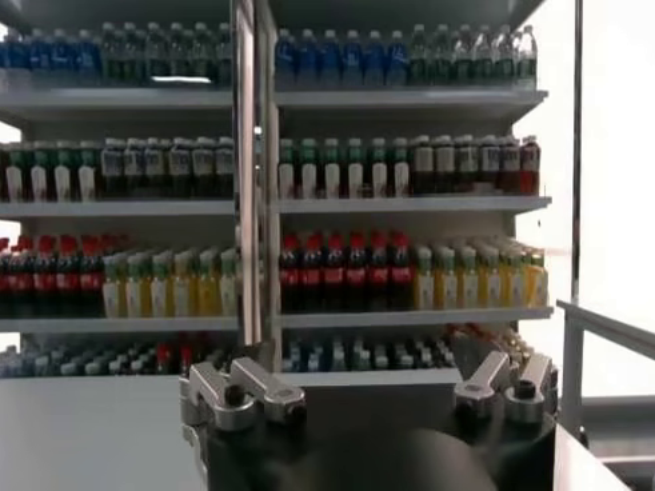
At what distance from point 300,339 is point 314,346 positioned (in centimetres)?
7.0

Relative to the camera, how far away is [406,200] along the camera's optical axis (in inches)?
53.52

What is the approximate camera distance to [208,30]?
4.689 ft

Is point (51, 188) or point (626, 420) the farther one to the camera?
point (626, 420)

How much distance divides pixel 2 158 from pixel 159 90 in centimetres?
53.5

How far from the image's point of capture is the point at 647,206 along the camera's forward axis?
189.0 cm

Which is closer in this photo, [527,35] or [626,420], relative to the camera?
[527,35]

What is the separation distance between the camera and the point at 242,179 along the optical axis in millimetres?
1247

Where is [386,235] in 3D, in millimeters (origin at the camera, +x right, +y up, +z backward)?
(199, 33, -1482)

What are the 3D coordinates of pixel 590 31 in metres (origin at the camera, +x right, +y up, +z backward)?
(1.122, 0.913, -1.816)

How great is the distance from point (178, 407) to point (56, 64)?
131.5cm

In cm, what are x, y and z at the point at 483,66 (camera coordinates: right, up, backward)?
(49.9, 57.2, -138.4)

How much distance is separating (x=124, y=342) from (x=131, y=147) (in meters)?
0.703

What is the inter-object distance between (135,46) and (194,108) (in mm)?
251

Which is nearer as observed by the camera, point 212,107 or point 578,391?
point 578,391

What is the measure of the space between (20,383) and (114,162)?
0.899 metres

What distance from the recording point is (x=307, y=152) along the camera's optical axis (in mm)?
1403

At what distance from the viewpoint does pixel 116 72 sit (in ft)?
4.680

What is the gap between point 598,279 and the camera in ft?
6.230

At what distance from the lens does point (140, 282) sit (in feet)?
4.591

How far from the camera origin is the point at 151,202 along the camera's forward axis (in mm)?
1382

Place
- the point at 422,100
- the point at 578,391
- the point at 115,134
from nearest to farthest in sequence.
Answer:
the point at 578,391 < the point at 422,100 < the point at 115,134

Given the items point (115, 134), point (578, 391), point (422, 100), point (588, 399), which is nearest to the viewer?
point (578, 391)
